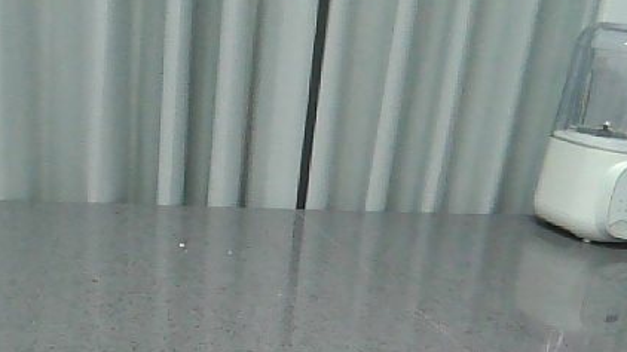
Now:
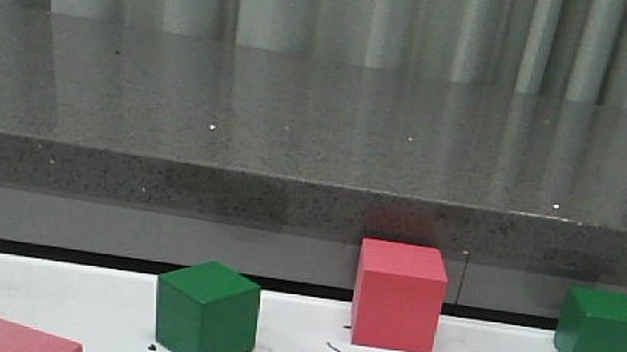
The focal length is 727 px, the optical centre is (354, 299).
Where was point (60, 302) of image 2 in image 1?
out of view
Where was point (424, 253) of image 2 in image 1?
out of view
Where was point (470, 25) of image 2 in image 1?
[98, 148]
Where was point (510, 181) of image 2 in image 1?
out of view
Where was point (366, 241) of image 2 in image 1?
out of view
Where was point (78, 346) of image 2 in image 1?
out of view
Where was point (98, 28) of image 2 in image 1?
out of view
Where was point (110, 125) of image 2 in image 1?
out of view
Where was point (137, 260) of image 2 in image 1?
out of view
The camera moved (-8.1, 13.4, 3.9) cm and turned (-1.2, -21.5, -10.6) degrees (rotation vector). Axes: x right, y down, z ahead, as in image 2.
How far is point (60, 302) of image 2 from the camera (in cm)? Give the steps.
In image 1: out of view, so can't triangulate
Depth ≈ 51.4 cm
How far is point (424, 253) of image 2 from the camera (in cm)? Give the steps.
In image 1: out of view, so can't triangulate
Depth ≈ 54.3 cm
